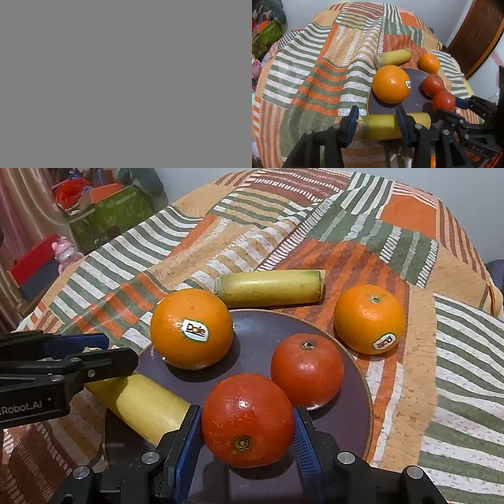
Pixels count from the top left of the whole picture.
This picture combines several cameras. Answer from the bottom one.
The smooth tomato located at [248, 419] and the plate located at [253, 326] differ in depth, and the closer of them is the smooth tomato.
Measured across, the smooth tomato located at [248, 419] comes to 42 mm.
